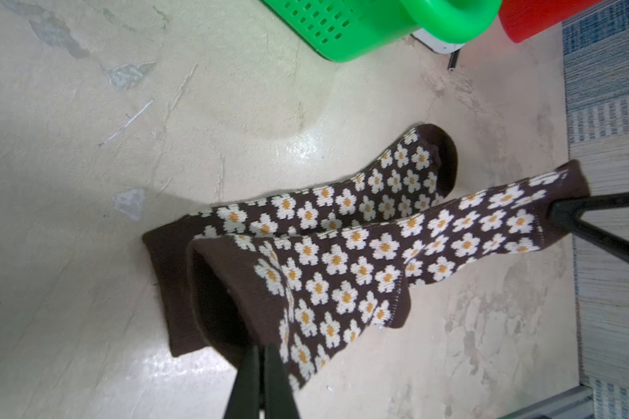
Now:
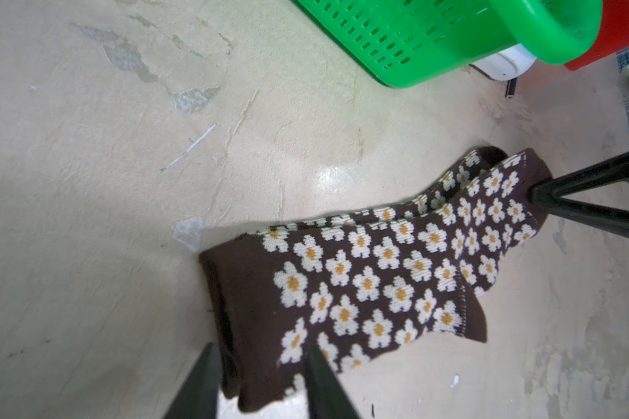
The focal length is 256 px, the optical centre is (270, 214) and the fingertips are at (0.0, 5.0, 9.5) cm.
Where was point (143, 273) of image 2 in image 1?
[87, 240]
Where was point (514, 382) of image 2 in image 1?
[435, 323]
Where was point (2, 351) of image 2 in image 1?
out of view
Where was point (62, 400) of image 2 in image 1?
[17, 352]
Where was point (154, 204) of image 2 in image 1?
[94, 178]
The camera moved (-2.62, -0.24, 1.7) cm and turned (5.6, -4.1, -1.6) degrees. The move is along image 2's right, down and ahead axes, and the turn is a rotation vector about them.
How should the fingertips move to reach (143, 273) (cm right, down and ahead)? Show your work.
In image 1: (87, 240)
Lens distortion: small
Corrected for the turn = (87, 240) rotated by (-5.6, 4.1, 1.6) degrees = (110, 259)
Shift in x = 110 - 143 = -33 px
Pixels from centre = 110 - 270 = -160 px
Depth = (focal length * move right - pixels from centre * move ahead) / shift = (256 * (-2.62) - (-160) * 1.7) / (-33) = (-670.72 - (-272)) / (-33) = -398.72 / (-33) = 12.1 cm
Right of the camera: about -6.0 cm
Down from the camera: about 2.6 cm
From the fingertips = (right, down, depth) - fingertips = (-6.0, 2.6, 12.1) - (0.0, 5.0, 9.5) = (-6.0, -2.4, 2.6) cm
Is that point where the fingertips would close? no
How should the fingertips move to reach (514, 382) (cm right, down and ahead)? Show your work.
In image 1: (435, 323)
Lens distortion: small
Corrected for the turn = (435, 323) rotated by (-5.6, 4.1, 1.6) degrees = (468, 366)
Shift in x = 468 - 514 = -46 px
Pixels from centre = 468 - 270 = 198 px
Depth = (focal length * move right - pixels from centre * move ahead) / shift = (256 * (-2.62) - 198 * 1.7) / (-46) = (-670.72 - 336.6) / (-46) = -1007.32 / (-46) = 21.9 cm
Right of the camera: about 20.9 cm
Down from the camera: about 13.5 cm
From the fingertips = (right, down, depth) - fingertips = (20.9, 13.5, 21.9) - (0.0, 5.0, 9.5) = (20.9, 8.5, 12.4) cm
Is that point where the fingertips would close? no
